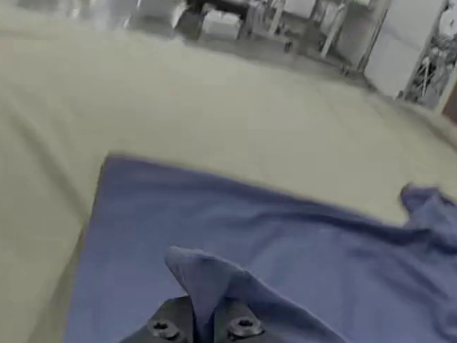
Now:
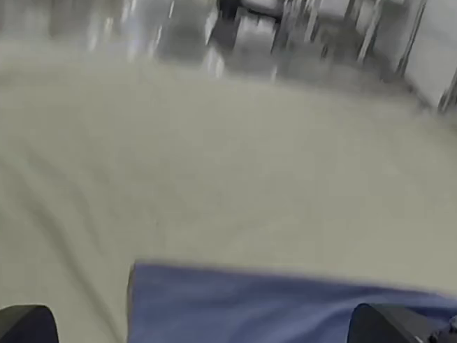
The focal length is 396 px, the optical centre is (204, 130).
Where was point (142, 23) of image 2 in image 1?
[110, 9]
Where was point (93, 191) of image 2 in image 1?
[68, 117]
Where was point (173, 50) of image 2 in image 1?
[143, 29]
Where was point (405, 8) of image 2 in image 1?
[369, 11]
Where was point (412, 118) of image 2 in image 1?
[363, 98]
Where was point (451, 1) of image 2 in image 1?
[412, 7]
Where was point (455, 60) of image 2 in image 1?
[413, 61]
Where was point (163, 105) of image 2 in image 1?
[131, 63]
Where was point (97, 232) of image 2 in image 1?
[71, 146]
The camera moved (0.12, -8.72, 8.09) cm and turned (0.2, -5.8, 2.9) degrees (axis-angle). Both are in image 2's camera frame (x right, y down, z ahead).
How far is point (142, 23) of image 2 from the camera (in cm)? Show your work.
Match in image 1: (110, 9)
Lens distortion: too large to triangulate
Depth: about 357.0 cm
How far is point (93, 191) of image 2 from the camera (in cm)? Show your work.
Match in image 1: (68, 117)
Lens distortion: too large to triangulate
Depth: about 49.8 cm
